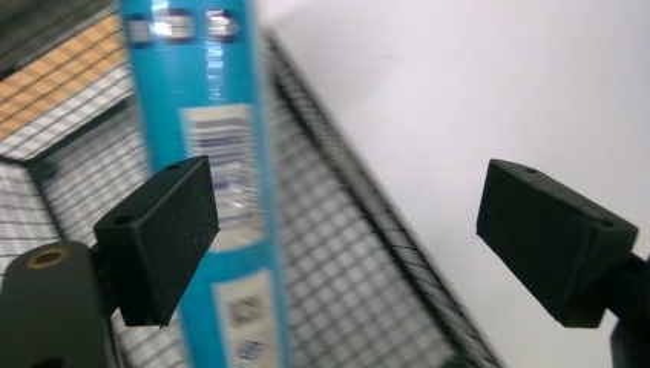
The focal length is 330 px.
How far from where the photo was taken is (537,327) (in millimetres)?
233

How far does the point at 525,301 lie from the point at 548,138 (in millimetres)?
122

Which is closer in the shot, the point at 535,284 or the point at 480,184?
the point at 535,284

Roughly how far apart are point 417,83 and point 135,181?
232 mm

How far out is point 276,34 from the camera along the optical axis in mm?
269

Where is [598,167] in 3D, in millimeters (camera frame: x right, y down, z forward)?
(204, -12, 246)

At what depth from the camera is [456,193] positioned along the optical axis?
0.809 feet

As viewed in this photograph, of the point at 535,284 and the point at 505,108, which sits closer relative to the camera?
the point at 535,284

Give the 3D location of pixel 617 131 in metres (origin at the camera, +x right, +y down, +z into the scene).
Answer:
(0.221, -0.040, 0.250)

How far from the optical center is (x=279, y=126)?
0.840ft

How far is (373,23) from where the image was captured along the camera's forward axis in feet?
0.883

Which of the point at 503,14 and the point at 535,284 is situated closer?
the point at 535,284

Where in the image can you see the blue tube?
(232, 158)

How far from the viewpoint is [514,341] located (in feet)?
0.761

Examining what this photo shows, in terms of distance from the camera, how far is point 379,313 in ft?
0.774

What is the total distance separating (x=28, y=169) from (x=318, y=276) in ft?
0.791

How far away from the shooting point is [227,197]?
0.129 metres

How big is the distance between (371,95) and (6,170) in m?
0.286
